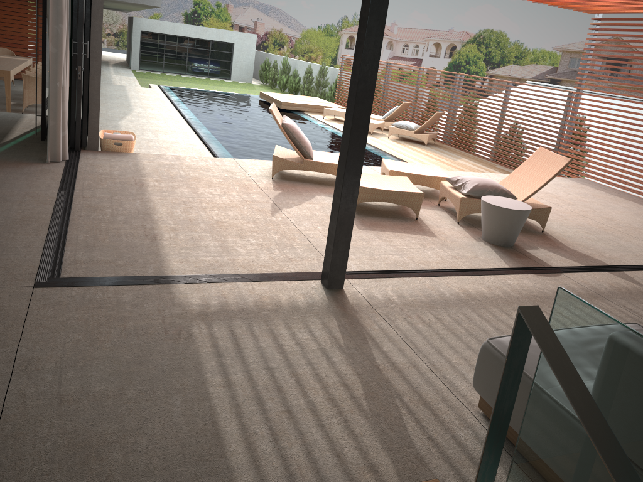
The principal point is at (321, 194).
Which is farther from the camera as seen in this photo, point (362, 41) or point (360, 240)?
point (360, 240)

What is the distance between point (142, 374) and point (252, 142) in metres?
8.12

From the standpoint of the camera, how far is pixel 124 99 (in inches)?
537

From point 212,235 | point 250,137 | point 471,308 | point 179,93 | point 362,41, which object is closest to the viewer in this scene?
point 362,41

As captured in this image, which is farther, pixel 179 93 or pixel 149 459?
pixel 179 93

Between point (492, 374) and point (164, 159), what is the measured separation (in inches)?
208

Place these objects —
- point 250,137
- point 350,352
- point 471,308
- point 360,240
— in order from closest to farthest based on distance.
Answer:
point 350,352 → point 471,308 → point 360,240 → point 250,137

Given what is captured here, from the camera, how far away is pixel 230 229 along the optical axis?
4.71 metres

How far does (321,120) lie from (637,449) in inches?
545

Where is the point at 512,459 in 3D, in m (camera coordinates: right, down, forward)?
(0.62, 0.86, 1.80)

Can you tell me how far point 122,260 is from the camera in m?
3.80

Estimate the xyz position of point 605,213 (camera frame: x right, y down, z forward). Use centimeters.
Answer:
(372, 25, 727)

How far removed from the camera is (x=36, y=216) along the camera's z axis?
4329mm

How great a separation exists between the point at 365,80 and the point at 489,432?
2318 mm

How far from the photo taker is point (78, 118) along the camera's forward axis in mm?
6453

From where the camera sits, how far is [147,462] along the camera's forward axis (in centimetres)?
206

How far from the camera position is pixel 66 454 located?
2047 mm

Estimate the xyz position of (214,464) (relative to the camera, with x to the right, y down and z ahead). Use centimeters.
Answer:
(-40, 102, 209)

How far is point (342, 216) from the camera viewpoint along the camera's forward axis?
364 centimetres

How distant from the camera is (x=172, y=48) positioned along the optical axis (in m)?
30.9

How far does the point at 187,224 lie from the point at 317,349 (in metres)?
2.10

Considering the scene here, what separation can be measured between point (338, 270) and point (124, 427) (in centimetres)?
182

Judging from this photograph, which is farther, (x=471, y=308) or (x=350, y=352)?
(x=471, y=308)
